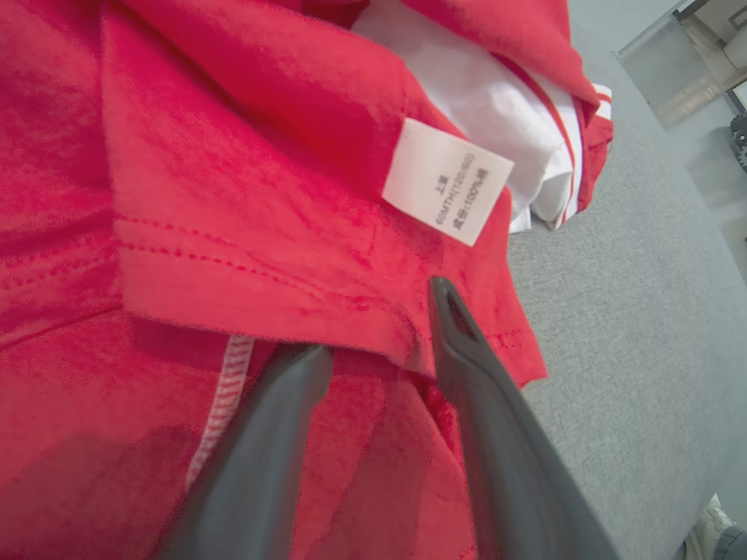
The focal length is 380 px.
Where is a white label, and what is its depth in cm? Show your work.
Pixel: (446, 180)
Edges: (393, 156), (493, 205)
Size in the image = √((493 − 393)² + (205 − 156)²) = 111 px
Real size ≈ 3.1 cm
Distance = focal length × real size ÷ size in the image = 380 × 3.1 ÷ 111 = 10.6 cm
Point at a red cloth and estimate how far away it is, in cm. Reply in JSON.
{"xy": [135, 148], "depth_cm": 8.1}
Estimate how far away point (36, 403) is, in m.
0.077
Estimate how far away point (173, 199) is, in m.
0.082
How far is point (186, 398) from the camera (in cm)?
8.8
